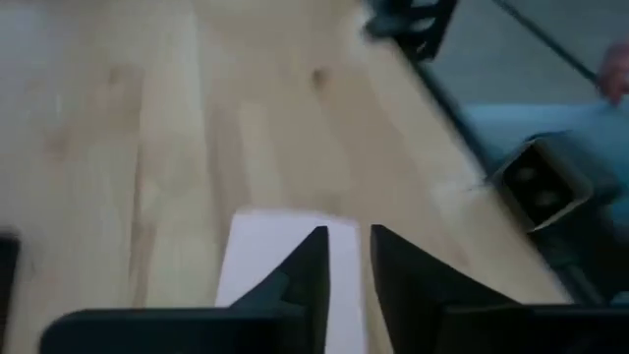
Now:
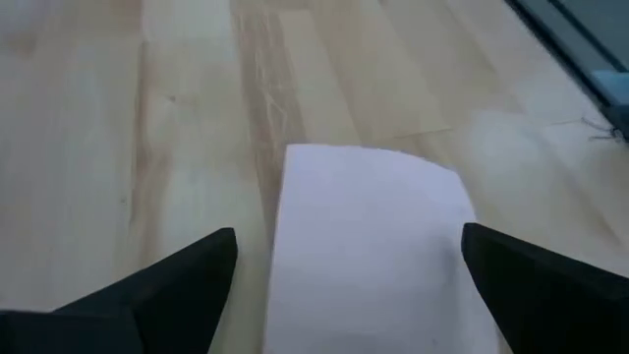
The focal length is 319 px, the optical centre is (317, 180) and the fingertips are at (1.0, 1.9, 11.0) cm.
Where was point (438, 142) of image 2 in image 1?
[345, 199]
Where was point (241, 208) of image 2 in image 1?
[203, 265]
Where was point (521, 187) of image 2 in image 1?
[405, 233]
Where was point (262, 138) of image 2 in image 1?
[220, 208]
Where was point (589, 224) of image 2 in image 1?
[452, 258]
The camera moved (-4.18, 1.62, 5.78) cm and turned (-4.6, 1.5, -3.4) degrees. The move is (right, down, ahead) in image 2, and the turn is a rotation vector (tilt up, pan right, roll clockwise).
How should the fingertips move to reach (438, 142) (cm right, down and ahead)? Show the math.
In image 1: (345, 199)
Lens distortion: small
Corrected for the turn = (345, 199) rotated by (4.6, -1.5, 3.4) degrees = (336, 175)
Disparity in x = 336 - 438 = -102 px
Pixels from centre = 336 - 317 = 19 px
Depth = (focal length · move right - pixels from centre · move ahead) / disparity = (319 · (-4.18) - 19 · 5.78) / (-102) = (-1333.42 - 109.82) / (-102) = -1443.24 / (-102) = 14.1 cm
Right of the camera = (x - centre x) · depth / focal length = (438 - 317) · 14.1 / 319 = 5.3 cm
Down from the camera = (y - centre y) · depth / focal length = (142 - 180) · 14.1 / 319 = -1.7 cm
Offset = (right, down, depth) - fingertips = (5.3, -1.7, 14.1) - (1.0, 1.9, 11.0) = (4.3, -3.6, 3.1) cm
Between the fingers? no
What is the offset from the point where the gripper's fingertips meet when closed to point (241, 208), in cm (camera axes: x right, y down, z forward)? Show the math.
In image 1: (203, 265)
Lens distortion: small
Corrected for the turn = (203, 265) rotated by (4.6, -1.5, 3.4) degrees = (191, 232)
Disparity in x = 191 - 241 = -50 px
Pixels from centre = 191 - 317 = -126 px
Depth = (focal length · move right - pixels from centre · move ahead) / disparity = (319 · (-4.18) - (-126) · 5.78) / (-50) = (-1333.42 - (-728.28)) / (-50) = -605.14 / (-50) = 12.1 cm
Right of the camera = (x - centre x) · depth / focal length = (241 - 317) · 12.1 / 319 = -2.9 cm
Down from the camera = (y - centre y) · depth / focal length = (208 - 180) · 12.1 / 319 = 1.1 cm
Offset = (right, down, depth) - fingertips = (-2.9, 1.1, 12.1) - (1.0, 1.9, 11.0) = (-3.9, -0.8, 1.1) cm
Between the fingers? maybe
